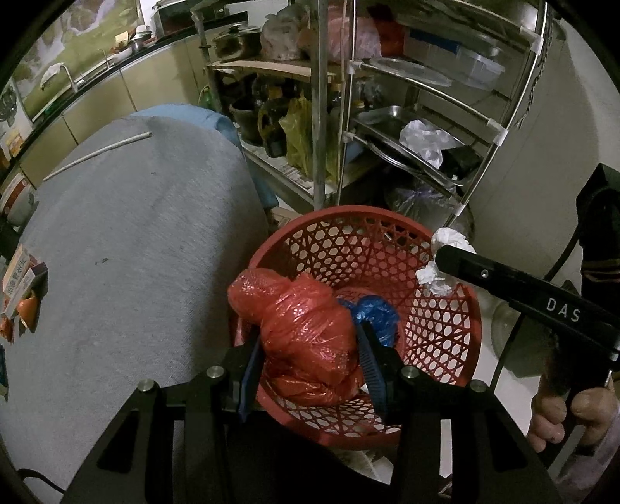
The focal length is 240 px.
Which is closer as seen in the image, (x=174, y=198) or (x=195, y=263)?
(x=195, y=263)

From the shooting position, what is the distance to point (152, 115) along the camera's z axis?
325mm

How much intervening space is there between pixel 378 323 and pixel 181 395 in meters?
0.234

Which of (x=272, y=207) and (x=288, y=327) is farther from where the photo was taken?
(x=272, y=207)

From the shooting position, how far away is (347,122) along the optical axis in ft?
1.547

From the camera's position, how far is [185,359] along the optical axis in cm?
13.4

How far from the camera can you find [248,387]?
76 millimetres

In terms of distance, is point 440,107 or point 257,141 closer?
point 440,107

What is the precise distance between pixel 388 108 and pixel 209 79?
75.2cm

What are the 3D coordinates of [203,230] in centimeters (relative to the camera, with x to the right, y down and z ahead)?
(-8.7, -2.9, 18.0)

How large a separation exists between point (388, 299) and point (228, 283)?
0.229 meters

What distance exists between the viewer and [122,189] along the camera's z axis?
0.222 meters

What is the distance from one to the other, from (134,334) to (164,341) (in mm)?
32

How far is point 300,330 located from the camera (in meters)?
0.093

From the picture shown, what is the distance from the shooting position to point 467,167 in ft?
1.203

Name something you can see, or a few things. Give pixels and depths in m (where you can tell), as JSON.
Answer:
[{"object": "wad", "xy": [436, 280], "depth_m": 0.150}, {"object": "grey-covered table", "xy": [128, 248], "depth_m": 0.177}, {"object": "crumpled red plastic bag", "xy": [302, 329], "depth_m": 0.093}, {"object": "red mesh basket", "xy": [457, 333]}]

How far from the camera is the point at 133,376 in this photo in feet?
0.410

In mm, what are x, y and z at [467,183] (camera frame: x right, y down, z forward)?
(300, -158, 360)
